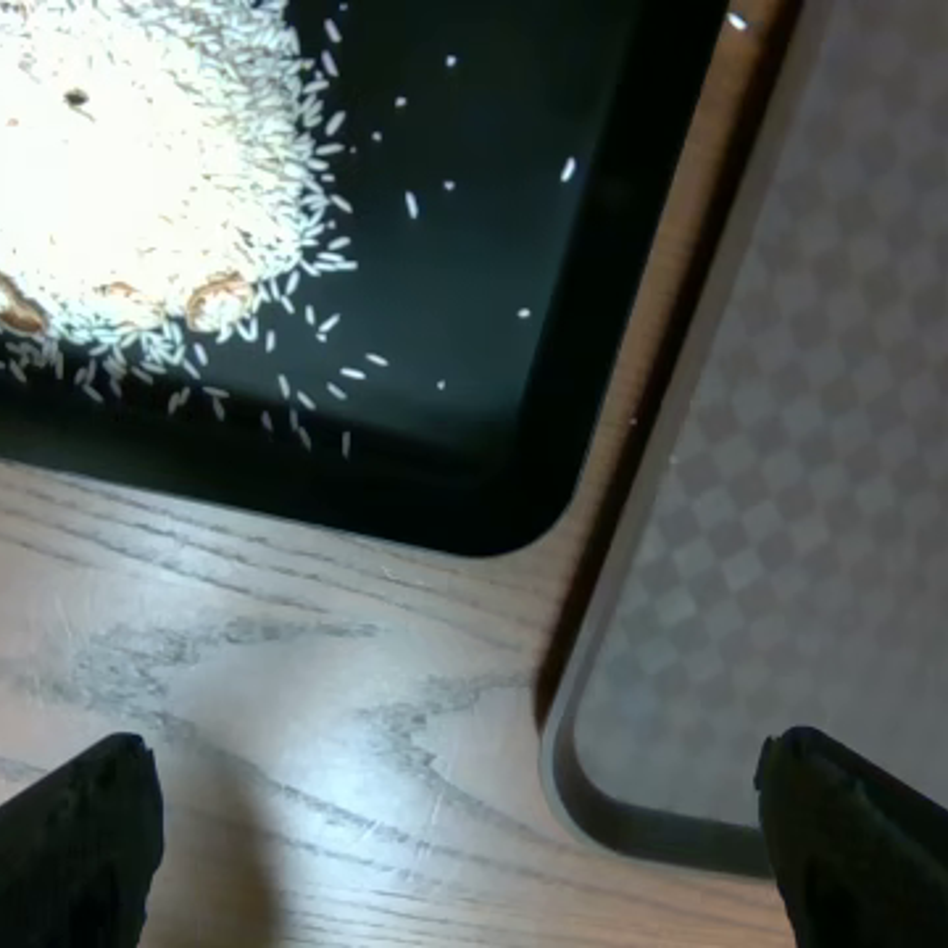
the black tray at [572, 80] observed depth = 23.1 cm.
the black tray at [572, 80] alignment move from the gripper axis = 3.2 cm to the right; 6.7 cm up.
